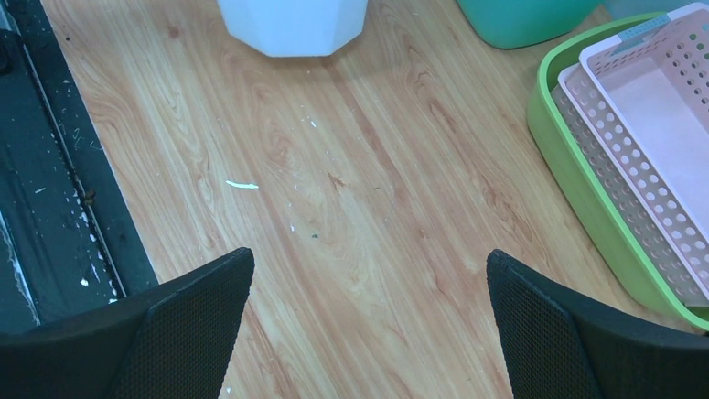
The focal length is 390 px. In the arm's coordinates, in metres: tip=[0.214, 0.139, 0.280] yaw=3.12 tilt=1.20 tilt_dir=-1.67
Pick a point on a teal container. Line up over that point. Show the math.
Teal container: at (518, 16)
Where the gripper would land: (325, 309)
Gap right in the picture: about 0.210 m
Gap up in the picture: about 0.340 m
Picture right, in the arm's axes = (cos(yaw), sin(yaw)) = (cos(3.12), sin(3.12)) = (-1.000, 0.022)
Picture up, in the arm's axes = (-sin(yaw), cos(yaw)) = (-0.022, -1.000)
Move = gap right * picture right + gap up * picture up = 0.210 * (-1.000, 0.022) + 0.340 * (-0.022, -1.000) = (-0.217, -0.335) m
New position = tip + move = (0.214, 0.139) + (-0.217, -0.335) = (-0.003, -0.196) m
Length of the move = sqrt((-0.217)^2 + (-0.335)^2) = 0.399 m
Already lined up (within 0.02 m)? 0.399 >= 0.02, so no
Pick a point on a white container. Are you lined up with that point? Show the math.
White container: at (289, 21)
Where the gripper would land: (325, 309)
Gap right in the picture: about -0.055 m
Gap up in the picture: about 0.273 m
Picture right, in the arm's axes = (cos(yaw), sin(yaw)) = (cos(3.12), sin(3.12)) = (-1.000, 0.022)
Picture up, in the arm's axes = (-sin(yaw), cos(yaw)) = (-0.022, -1.000)
Move = gap right * picture right + gap up * picture up = -0.055 * (-1.000, 0.022) + 0.273 * (-0.022, -1.000) = (0.049, -0.274) m
New position = tip + move = (0.214, 0.139) + (0.049, -0.274) = (0.263, -0.135) m
Length of the move = sqrt(0.049^2 + (-0.274)^2) = 0.278 m
Lined up (within 0.02 m)? 0.278 >= 0.02, so no
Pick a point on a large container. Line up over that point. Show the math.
Large container: at (631, 265)
Where the gripper would land: (325, 309)
Gap right in the picture: about 0.315 m
Gap up in the picture: about 0.044 m
Picture right, in the arm's axes = (cos(yaw), sin(yaw)) = (cos(3.12), sin(3.12)) = (-1.000, 0.022)
Picture up, in the arm's axes = (-sin(yaw), cos(yaw)) = (-0.022, -1.000)
Move = gap right * picture right + gap up * picture up = 0.315 * (-1.000, 0.022) + 0.044 * (-0.022, -1.000) = (-0.316, -0.037) m
New position = tip + move = (0.214, 0.139) + (-0.316, -0.037) = (-0.102, 0.102) m
Length of the move = sqrt((-0.316)^2 + (-0.037)^2) = 0.318 m
Already lined up (within 0.02 m)? 0.318 >= 0.02, so no
